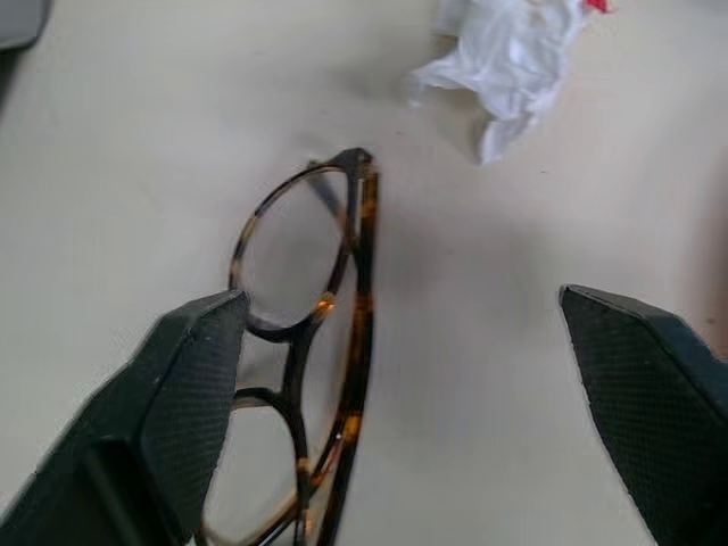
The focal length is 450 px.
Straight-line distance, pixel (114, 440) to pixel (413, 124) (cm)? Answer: About 13.3 centimeters, straight-line.
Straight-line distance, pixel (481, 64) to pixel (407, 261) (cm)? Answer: About 6.4 centimeters, straight-line.
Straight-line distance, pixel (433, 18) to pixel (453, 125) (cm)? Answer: About 4.4 centimeters, straight-line.
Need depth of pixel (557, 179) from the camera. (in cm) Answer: It's about 14.2 centimeters away.
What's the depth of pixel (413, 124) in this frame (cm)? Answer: Roughly 15.6 centimeters.
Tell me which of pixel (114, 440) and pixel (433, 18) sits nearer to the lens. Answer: It looks like pixel (114, 440) is nearer.
